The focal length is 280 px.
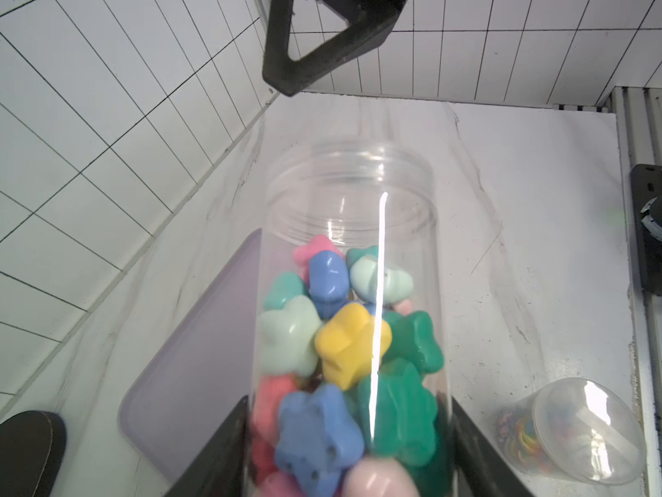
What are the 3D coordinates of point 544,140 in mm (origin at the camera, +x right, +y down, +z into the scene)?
(359, -170, 454)

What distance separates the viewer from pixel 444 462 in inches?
2.50

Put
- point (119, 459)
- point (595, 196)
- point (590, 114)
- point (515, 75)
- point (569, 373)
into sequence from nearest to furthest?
point (569, 373)
point (119, 459)
point (595, 196)
point (590, 114)
point (515, 75)

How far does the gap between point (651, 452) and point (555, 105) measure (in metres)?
0.57

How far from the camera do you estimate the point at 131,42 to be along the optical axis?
17.72 inches

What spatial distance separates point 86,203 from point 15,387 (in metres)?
0.26

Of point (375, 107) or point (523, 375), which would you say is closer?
point (523, 375)

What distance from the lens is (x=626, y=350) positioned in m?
0.28

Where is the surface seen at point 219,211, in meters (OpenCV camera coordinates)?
(-0.200, -0.063, 0.514)

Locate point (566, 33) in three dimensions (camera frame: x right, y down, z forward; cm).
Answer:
(40.8, -34.9, 46.8)

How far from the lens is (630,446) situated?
0.15 meters

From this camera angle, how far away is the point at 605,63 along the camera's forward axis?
18.56 inches

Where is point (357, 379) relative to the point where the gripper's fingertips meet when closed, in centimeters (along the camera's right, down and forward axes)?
(0.2, -2.1, -2.8)

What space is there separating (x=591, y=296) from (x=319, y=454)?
1.304 feet

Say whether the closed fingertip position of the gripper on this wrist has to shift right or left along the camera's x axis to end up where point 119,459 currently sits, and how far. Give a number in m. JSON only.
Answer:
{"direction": "left", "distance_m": 0.239}

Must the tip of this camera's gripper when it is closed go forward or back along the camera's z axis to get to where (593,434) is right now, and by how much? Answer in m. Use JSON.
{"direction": "forward", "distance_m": 0.065}

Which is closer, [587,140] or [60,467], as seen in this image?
[60,467]

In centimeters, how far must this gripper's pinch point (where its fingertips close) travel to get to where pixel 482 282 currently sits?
31.5

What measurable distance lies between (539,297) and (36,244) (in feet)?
2.18

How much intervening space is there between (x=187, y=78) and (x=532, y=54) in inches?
25.54

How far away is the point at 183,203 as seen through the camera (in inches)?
22.50

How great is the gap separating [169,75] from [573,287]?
0.69m

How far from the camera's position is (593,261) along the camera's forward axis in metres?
0.33

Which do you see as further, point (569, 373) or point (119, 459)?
point (119, 459)

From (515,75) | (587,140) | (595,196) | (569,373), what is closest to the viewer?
(569,373)

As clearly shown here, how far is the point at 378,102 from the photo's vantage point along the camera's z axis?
23.77 inches

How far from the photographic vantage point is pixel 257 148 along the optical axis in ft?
1.97
